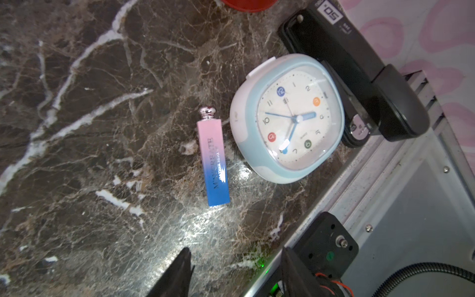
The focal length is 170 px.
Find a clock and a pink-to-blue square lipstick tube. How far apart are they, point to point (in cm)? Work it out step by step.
Clock: pixel (287, 118), depth ≈ 14.7 cm
Pink-to-blue square lipstick tube: pixel (210, 130), depth ≈ 13.9 cm
Gap in the image plane ≈ 6.8 cm
Depth gap = 14.7 − 13.9 = 0.8 cm
Distance = √(gap in the image plane² + depth gap²) = √(6.8² + 0.8²) = 6.8 cm
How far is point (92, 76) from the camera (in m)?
0.132
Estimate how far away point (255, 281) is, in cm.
17.9
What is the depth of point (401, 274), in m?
0.227
